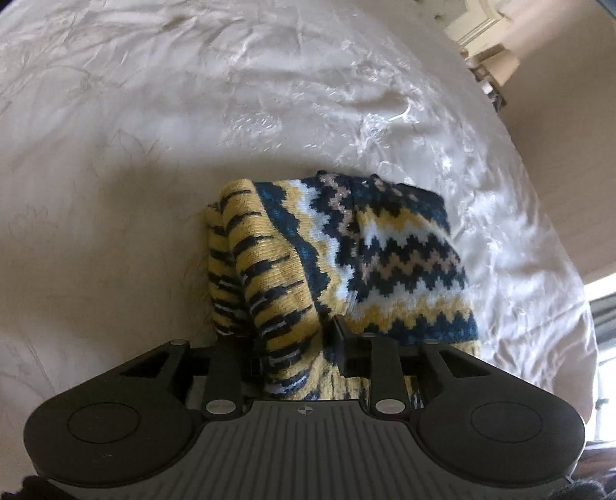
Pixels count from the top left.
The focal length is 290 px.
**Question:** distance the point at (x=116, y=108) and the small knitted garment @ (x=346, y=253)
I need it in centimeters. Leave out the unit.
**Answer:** 17.8

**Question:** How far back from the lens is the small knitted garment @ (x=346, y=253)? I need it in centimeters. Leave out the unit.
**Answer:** 16.4

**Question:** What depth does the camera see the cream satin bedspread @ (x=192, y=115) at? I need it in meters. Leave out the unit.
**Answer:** 0.171

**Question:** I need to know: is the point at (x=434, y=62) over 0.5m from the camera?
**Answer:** Yes.

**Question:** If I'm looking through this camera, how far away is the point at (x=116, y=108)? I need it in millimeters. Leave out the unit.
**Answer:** 140

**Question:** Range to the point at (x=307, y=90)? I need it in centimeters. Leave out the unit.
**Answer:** 25.8

